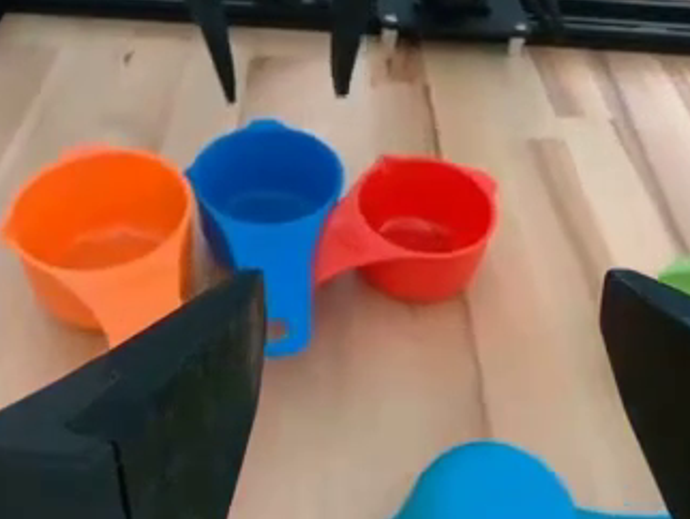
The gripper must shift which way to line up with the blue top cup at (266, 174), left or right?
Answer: left
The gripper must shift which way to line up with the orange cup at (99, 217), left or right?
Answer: left
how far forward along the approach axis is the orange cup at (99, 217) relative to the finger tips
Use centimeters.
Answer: approximately 25.3 centimeters
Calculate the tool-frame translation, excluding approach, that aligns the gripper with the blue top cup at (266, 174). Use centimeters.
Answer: 7.7 centimeters to the left, 8.7 centimeters down
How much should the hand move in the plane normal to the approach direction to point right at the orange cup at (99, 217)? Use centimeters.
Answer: 16.4 centimeters to the left, 9.9 centimeters down
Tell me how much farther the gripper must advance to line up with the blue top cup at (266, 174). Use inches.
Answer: approximately 11.3 inches
